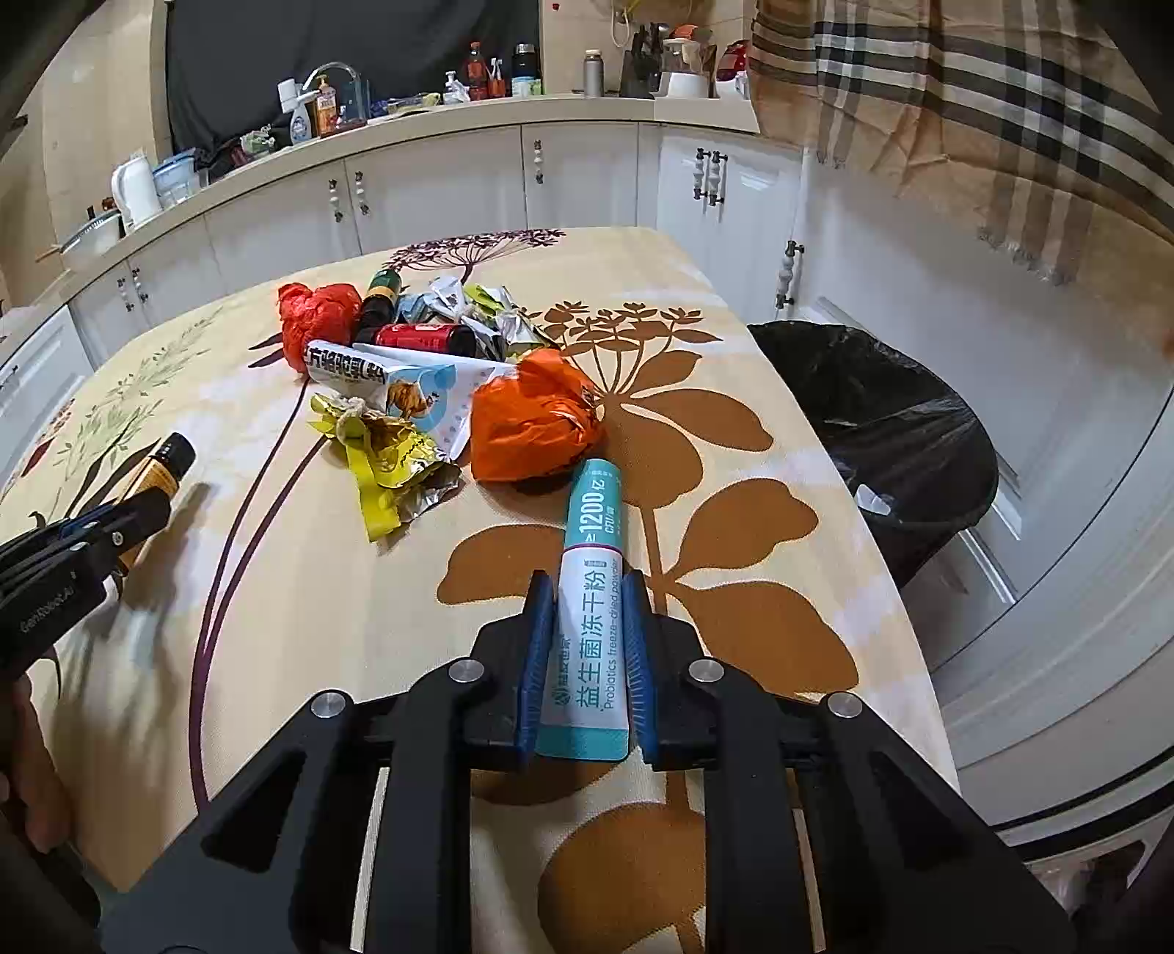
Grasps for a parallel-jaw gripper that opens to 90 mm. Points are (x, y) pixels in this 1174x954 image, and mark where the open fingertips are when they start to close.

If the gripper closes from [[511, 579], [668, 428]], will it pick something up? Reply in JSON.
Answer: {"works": false, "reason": "slips"}

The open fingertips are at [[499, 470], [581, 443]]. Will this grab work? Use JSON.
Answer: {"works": false, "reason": "too_narrow"}

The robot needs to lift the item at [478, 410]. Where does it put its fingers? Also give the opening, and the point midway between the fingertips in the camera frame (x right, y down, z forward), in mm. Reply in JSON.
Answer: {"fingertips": [[447, 480], [610, 410]], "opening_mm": 68, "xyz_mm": [-20, -11, 163]}

